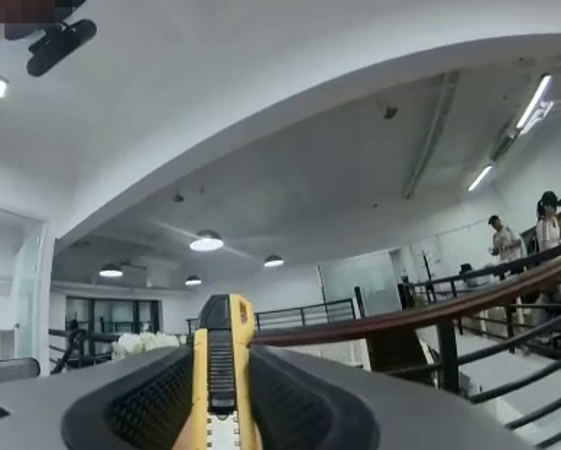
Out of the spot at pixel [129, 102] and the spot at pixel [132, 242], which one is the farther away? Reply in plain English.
In terms of distance to the camera, between the spot at pixel [129, 102] and the spot at pixel [132, 242] the larger belongs to the spot at pixel [132, 242].

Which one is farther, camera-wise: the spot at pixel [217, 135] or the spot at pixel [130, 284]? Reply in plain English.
Between the spot at pixel [217, 135] and the spot at pixel [130, 284], the more distant from the lens is the spot at pixel [130, 284].

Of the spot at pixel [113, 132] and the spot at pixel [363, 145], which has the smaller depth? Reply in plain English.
Weighing the spot at pixel [113, 132] against the spot at pixel [363, 145] for camera distance, the nearer is the spot at pixel [113, 132].

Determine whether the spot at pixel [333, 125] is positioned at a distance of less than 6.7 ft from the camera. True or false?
False

